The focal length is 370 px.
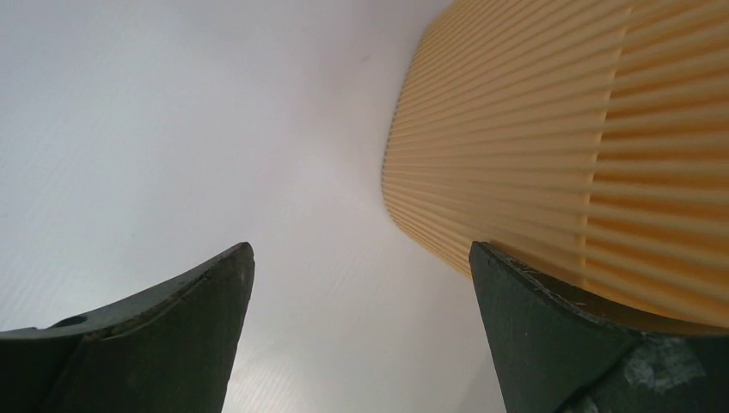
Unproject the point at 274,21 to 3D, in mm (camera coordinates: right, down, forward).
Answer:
(-63, -128, 253)

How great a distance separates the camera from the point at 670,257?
0.086 meters

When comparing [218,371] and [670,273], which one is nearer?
[670,273]

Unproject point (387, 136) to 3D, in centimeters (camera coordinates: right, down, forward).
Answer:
(1.6, -5.6, 28.7)

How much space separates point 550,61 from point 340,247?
19.6 centimetres

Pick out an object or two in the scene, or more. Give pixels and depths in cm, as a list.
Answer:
- yellow basket [560,129]: 12.2 cm

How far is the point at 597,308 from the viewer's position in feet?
0.266

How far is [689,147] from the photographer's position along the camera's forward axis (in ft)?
0.287

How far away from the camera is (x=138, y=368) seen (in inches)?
2.91

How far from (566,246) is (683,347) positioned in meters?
0.064

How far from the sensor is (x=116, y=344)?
67 millimetres

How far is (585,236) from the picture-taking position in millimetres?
106

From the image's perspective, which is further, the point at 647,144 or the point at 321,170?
the point at 321,170

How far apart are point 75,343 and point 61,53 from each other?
0.794ft

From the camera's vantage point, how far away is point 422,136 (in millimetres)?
220

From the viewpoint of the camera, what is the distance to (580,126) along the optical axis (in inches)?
4.55

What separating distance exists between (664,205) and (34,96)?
12.14 inches

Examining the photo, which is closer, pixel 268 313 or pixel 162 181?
pixel 162 181
